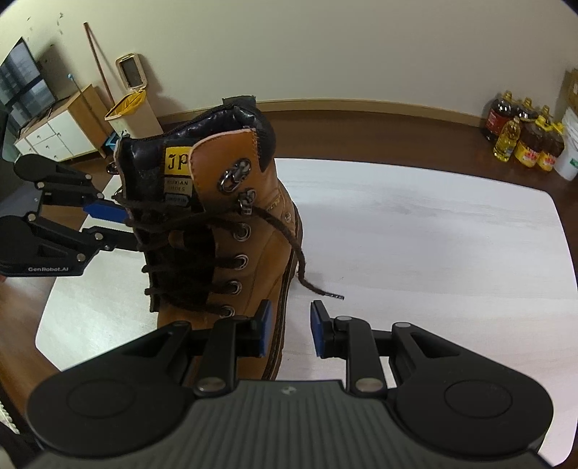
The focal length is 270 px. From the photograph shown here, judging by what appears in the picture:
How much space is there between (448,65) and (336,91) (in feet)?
2.30

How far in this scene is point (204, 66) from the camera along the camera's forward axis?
1371 millimetres

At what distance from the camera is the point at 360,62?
1192 mm

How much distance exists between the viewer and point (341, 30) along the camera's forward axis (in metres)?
1.04

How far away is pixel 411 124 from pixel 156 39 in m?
1.72

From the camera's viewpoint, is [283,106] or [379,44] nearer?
[379,44]

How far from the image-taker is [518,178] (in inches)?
43.63

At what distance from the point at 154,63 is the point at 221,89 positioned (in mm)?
561

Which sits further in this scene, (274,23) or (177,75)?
(177,75)

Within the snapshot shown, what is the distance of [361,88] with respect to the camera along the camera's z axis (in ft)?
4.43

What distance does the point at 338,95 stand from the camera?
1.44 metres

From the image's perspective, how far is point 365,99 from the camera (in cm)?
141.4

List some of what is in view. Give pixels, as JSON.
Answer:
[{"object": "white desk", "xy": [434, 235]}]

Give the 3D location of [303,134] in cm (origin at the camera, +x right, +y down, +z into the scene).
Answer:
(6.4, -65.6, 143.5)

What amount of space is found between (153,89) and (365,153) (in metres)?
1.62

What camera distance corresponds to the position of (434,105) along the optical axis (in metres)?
1.29

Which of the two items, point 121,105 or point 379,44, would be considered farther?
point 121,105

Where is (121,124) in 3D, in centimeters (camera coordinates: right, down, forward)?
(-125.8, -91.9, 153.4)
